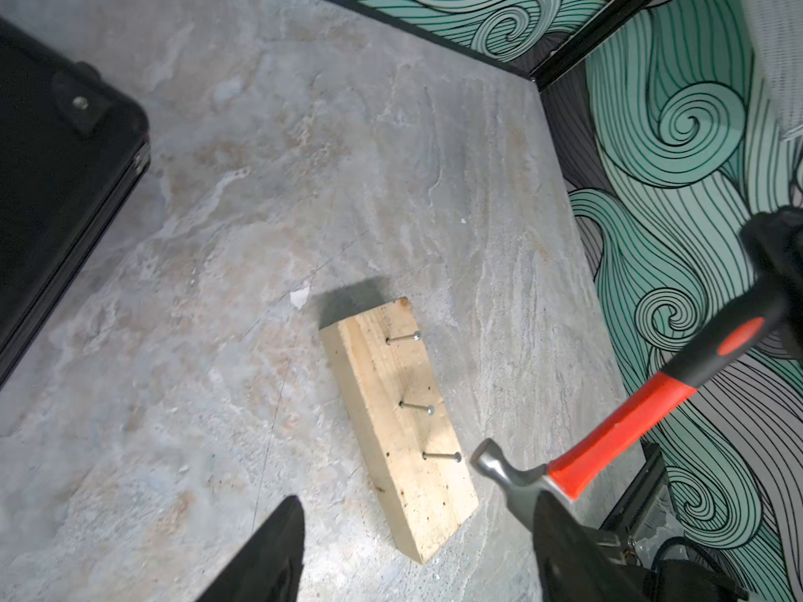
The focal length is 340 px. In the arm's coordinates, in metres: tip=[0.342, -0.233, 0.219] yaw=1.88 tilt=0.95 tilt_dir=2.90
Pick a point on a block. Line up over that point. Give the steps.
Block: pixel (402, 437)
Where the gripper would land: (255, 453)
Offset right in the picture: about 0.108 m
Offset up in the picture: about 0.010 m
Picture right, in the arm's axes = (cos(yaw), sin(yaw)) = (cos(1.88), sin(1.88)) = (-0.304, 0.953)
Picture up, in the arm's axes = (-sin(yaw), cos(yaw)) = (-0.953, -0.304)
Move = offset right * picture right + offset up * picture up = 0.108 * (-0.304, 0.953) + 0.010 * (-0.953, -0.304) = (-0.042, 0.100) m
Goal = tip + move = (0.342, -0.233) + (-0.042, 0.100) = (0.300, -0.133) m
Length of the move = sqrt((-0.042)^2 + 0.100^2) = 0.108 m
Lined up already (within 0.02 m)? 0.108 >= 0.02, so no
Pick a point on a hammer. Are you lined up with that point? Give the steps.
Hammer: pixel (618, 426)
Where the gripper would land: (255, 453)
Offset right in the picture: about 0.165 m
Offset up in the picture: about 0.018 m
Picture right, in the arm's axes = (cos(yaw), sin(yaw)) = (cos(1.88), sin(1.88)) = (-0.304, 0.953)
Picture up, in the arm's axes = (-sin(yaw), cos(yaw)) = (-0.953, -0.304)
Move = offset right * picture right + offset up * picture up = 0.165 * (-0.304, 0.953) + 0.018 * (-0.953, -0.304) = (-0.067, 0.152) m
Goal = tip + move = (0.342, -0.233) + (-0.067, 0.152) = (0.275, -0.081) m
Length of the move = sqrt((-0.067)^2 + 0.152^2) = 0.166 m
Lined up (within 0.02 m)? 0.166 >= 0.02, so no
